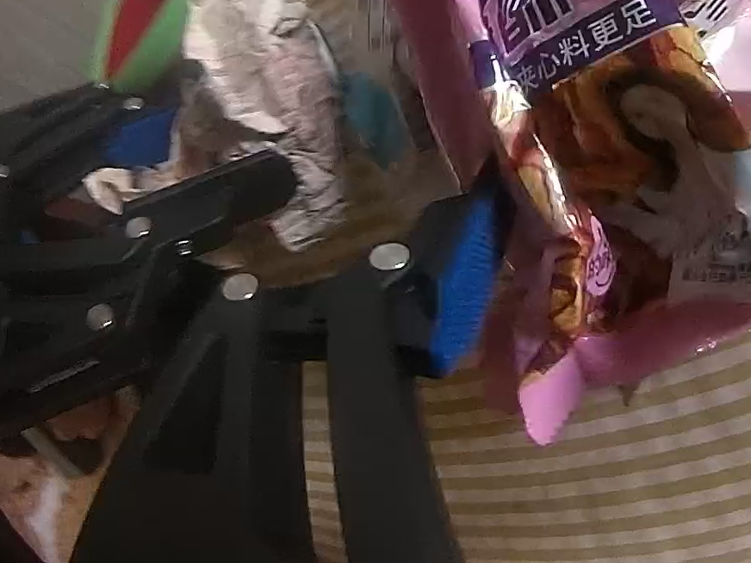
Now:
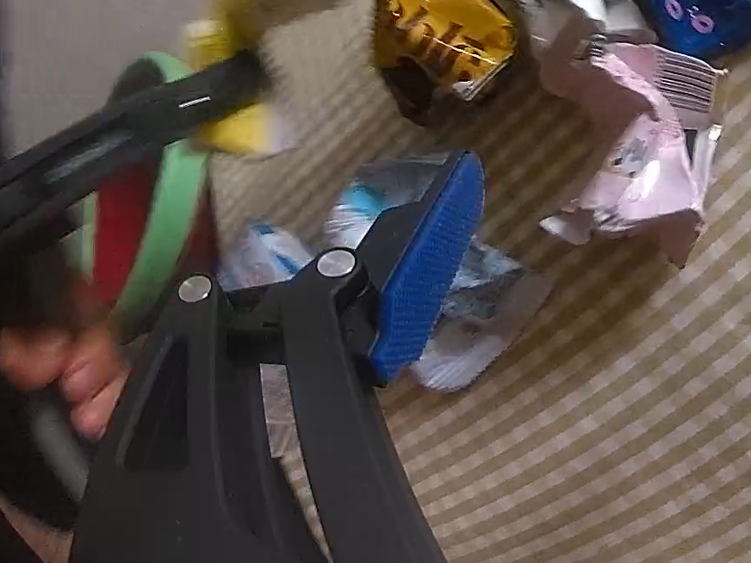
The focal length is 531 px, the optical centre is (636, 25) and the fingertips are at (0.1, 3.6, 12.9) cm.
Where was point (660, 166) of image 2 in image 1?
[734, 35]
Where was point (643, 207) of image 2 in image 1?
[709, 73]
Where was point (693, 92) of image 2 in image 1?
out of view
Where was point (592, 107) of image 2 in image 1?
out of view
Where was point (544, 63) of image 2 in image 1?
out of view
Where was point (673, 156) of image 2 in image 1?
out of view
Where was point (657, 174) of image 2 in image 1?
[729, 43]
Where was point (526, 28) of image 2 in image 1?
out of view
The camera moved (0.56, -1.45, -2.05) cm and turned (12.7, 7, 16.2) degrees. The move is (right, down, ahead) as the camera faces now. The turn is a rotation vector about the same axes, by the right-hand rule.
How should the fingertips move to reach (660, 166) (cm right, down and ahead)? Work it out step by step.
Match in image 1: (734, 35)
Lens distortion: too large to triangulate
Depth by eye ≈ 14.3 cm
Right of the camera = (x - centre x) · depth / focal length = (660 - 636) · 14.3 / 531 = 0.6 cm
Down from the camera = (y - centre y) · depth / focal length = (166 - 25) · 14.3 / 531 = 3.8 cm
From the fingertips = (right, down, depth) - fingertips = (0.6, 3.8, 14.3) - (0.1, 3.6, 12.9) = (0.5, 0.2, 1.4) cm
Would closing now pinch that exact spot? maybe
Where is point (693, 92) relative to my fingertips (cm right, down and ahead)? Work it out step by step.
Match in image 1: out of view, so can't triangulate
Depth by eye ≈ 16.8 cm
Right of the camera = (x - centre x) · depth / focal length = (693 - 636) · 16.8 / 531 = 1.8 cm
Down from the camera = (y - centre y) · depth / focal length = (92 - 25) · 16.8 / 531 = 2.1 cm
From the fingertips = (right, down, depth) - fingertips = (1.8, 2.1, 16.8) - (0.1, 3.6, 12.9) = (1.7, -1.5, 3.9) cm
Would closing now pinch that exact spot? no
